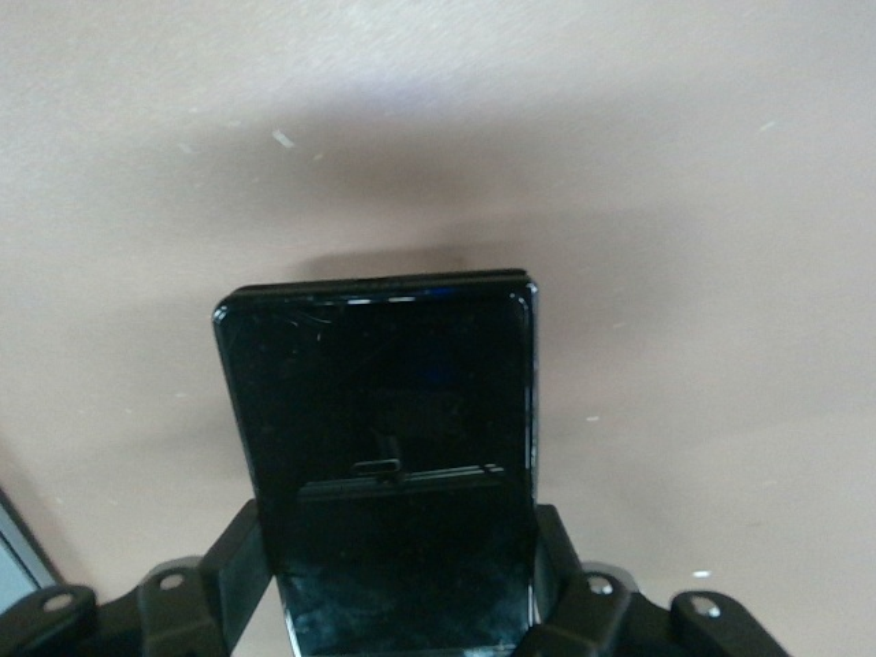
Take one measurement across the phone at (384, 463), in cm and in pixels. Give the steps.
Physical span ≈ 6.8 cm
Edges: (249, 463), (534, 463)
Span in the image = 534 - 249 = 285 px
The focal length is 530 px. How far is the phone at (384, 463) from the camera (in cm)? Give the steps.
Distance from the camera = focal length * physical span / span in the image = 530 * 6.8 / 285 = 12.6 cm
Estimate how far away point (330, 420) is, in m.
0.123
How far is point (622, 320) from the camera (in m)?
0.174
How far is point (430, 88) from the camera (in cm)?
14.5
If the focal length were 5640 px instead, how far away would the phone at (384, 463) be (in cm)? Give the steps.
Distance from the camera = focal length * physical span / span in the image = 5640 * 6.8 / 285 = 134.6 cm
